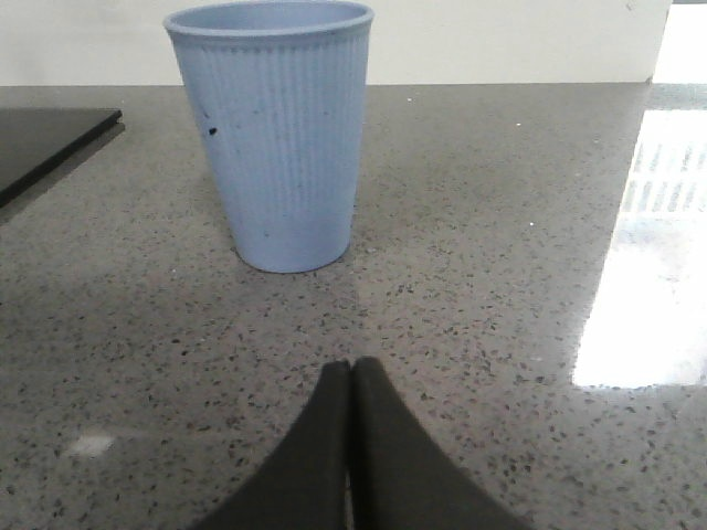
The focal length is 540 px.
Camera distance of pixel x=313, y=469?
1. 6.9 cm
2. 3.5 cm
1.
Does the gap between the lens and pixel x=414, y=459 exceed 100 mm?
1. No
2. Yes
1.
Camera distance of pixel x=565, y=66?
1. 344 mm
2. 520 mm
2.
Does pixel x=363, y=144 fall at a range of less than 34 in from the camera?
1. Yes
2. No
1.
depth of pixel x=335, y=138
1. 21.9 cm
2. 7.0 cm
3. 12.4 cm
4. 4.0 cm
1.
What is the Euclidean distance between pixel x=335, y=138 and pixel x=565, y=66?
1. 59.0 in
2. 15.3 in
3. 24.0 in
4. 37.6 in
2.
